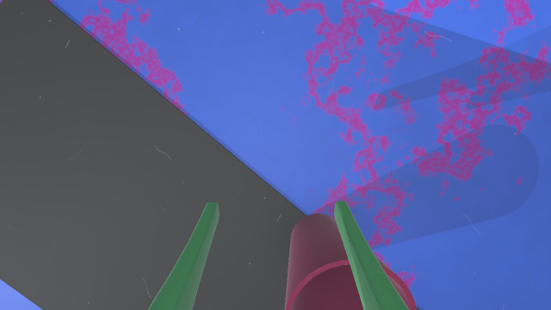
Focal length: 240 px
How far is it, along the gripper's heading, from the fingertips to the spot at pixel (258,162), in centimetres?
about 10 centimetres
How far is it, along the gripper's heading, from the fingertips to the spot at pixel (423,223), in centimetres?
about 8 centimetres
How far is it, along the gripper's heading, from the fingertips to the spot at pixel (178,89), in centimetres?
about 12 centimetres
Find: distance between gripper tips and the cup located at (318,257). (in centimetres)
about 4 centimetres
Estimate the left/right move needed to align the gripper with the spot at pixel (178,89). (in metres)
left: 0.09 metres
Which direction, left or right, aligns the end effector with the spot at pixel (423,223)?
right
